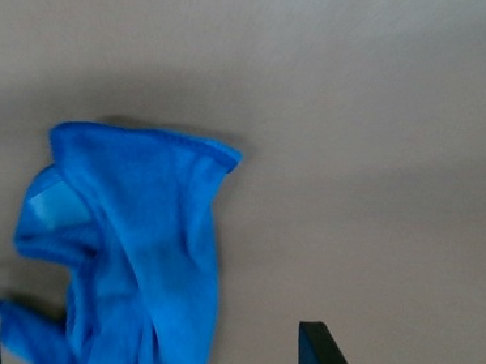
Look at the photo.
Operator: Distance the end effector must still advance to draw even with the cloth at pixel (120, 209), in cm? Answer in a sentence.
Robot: The approach depth from the fingertips to the cloth at pixel (120, 209) is about 9.5 cm.
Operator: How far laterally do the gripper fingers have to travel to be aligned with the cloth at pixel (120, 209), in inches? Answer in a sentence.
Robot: The TCP must translate sideways to align with the cloth at pixel (120, 209), by 0.8 in left.
